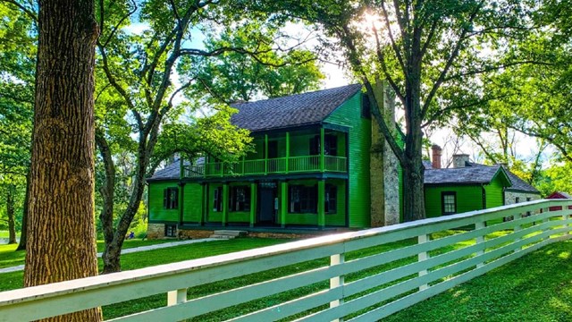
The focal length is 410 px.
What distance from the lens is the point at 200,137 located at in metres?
12.4

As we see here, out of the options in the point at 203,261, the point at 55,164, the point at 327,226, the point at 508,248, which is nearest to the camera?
the point at 203,261

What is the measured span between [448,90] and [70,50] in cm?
1733

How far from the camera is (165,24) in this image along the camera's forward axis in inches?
445

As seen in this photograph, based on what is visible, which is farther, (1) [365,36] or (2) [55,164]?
(1) [365,36]

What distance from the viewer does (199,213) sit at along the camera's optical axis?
27109 millimetres

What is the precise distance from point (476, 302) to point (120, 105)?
1044cm

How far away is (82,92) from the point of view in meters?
3.76

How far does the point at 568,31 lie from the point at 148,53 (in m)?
13.4

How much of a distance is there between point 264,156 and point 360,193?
244 inches

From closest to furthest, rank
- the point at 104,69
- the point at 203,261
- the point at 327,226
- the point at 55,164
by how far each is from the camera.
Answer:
the point at 203,261 < the point at 55,164 < the point at 104,69 < the point at 327,226

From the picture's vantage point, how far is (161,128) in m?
12.0

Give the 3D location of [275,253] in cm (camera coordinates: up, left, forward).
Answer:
(-75, 8, 332)

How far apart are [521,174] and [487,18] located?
2898 cm

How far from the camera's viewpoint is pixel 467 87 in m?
17.9

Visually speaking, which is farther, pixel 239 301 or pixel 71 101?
pixel 71 101

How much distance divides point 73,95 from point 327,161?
60.7 feet

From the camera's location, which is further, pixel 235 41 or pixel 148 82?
pixel 235 41

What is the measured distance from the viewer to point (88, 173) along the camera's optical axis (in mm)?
3730

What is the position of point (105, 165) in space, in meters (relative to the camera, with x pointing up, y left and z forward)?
(-0.13, 4.90, 11.22)

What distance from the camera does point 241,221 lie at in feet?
83.4

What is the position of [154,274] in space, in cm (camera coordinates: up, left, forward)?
(-67, 79, 246)

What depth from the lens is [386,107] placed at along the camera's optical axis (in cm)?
2270
